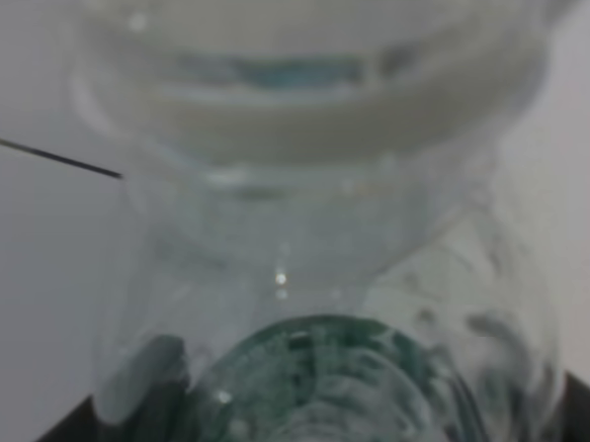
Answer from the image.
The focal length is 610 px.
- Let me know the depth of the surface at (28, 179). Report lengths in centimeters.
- 33.7 centimetres
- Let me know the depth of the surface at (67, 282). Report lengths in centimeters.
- 33.0 centimetres
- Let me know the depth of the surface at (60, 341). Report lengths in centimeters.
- 32.9 centimetres
